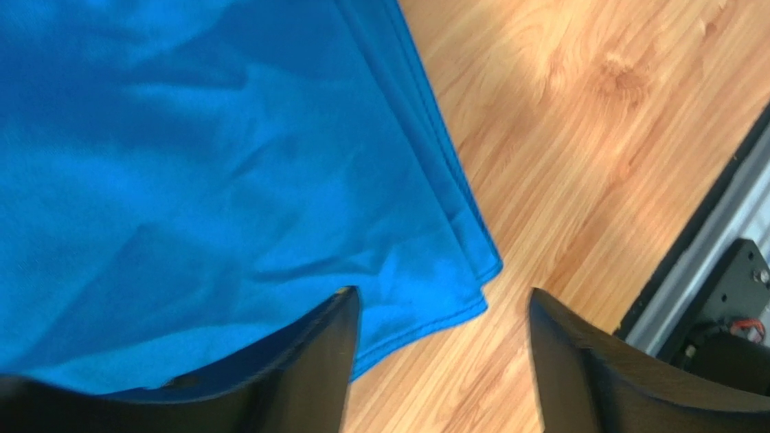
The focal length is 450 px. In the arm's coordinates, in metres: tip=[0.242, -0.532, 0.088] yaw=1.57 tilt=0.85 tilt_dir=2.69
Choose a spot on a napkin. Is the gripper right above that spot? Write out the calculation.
Napkin: pixel (207, 176)
Where the gripper would land: (377, 263)
Error right in the image ≈ -0.070 m
Error up in the image ≈ 0.040 m
Image right, in the arm's axes = (cos(yaw), sin(yaw)) = (cos(1.57), sin(1.57)) = (0.001, 1.000)
Image up, in the arm's axes = (-sin(yaw), cos(yaw)) = (-1.000, 0.001)
Move = error right × image right + error up × image up = -0.070 × (0.001, 1.000) + 0.040 × (-1.000, 0.001) = (-0.040, -0.070) m
New position = tip + move = (0.242, -0.532) + (-0.040, -0.070) = (0.202, -0.602) m
Length of the move = √((-0.040)² + (-0.070)²) = 0.081 m
Lined up (within 0.02 m)? 0.081 ≥ 0.02, so no
